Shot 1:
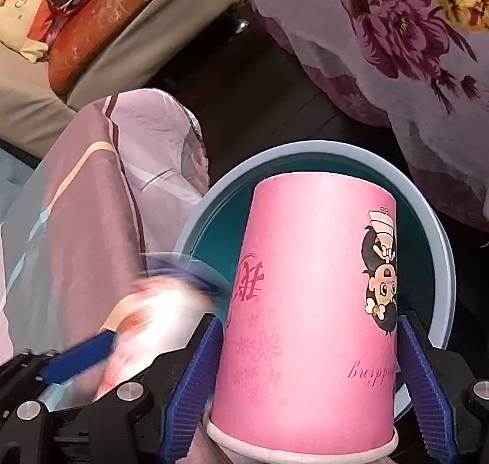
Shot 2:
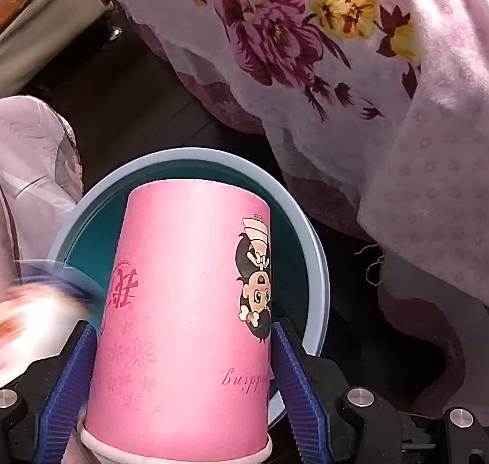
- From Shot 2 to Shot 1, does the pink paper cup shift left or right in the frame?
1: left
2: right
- 2
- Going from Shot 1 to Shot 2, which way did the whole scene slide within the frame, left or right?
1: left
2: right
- 1
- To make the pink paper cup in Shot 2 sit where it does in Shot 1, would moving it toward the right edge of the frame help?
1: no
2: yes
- 2
